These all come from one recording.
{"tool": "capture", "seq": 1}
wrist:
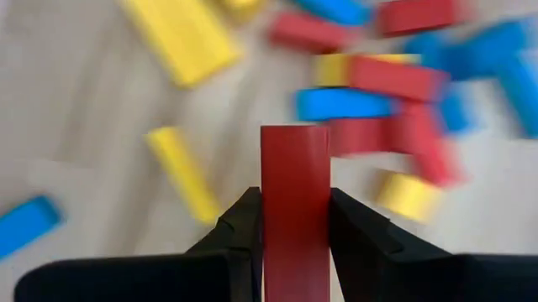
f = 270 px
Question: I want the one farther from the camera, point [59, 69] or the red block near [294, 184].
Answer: Point [59, 69].

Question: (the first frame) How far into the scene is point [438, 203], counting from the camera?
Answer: 247 millimeters.

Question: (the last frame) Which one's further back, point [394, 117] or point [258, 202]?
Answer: Point [394, 117].

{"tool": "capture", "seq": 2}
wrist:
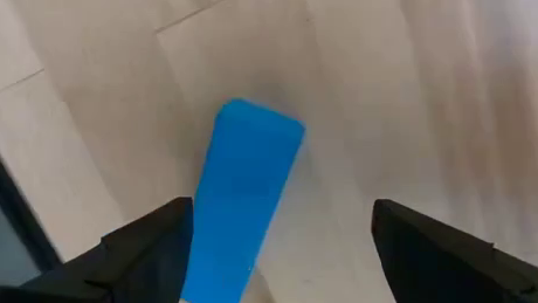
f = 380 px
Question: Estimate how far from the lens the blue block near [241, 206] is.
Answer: 113 millimeters.

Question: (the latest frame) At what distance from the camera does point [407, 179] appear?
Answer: 110 millimeters.

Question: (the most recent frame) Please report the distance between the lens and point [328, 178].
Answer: 115 millimeters.

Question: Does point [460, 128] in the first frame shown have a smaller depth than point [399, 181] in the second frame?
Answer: No.

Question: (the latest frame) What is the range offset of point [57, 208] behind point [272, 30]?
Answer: 46 millimeters.

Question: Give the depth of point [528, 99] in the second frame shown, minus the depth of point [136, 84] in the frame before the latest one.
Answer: -112 millimeters.

